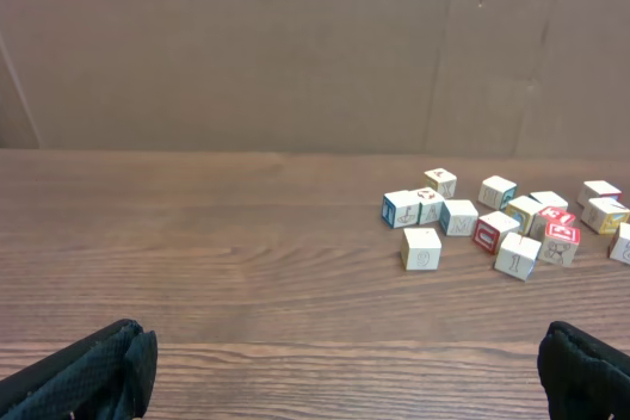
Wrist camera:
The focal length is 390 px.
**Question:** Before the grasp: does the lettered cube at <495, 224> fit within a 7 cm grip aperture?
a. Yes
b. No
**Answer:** a

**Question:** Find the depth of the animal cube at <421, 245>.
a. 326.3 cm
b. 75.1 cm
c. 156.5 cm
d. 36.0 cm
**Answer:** d

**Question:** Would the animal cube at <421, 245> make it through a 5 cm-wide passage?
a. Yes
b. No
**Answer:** a

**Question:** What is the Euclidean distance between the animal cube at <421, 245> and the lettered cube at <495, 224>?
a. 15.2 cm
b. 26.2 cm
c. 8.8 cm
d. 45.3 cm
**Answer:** c

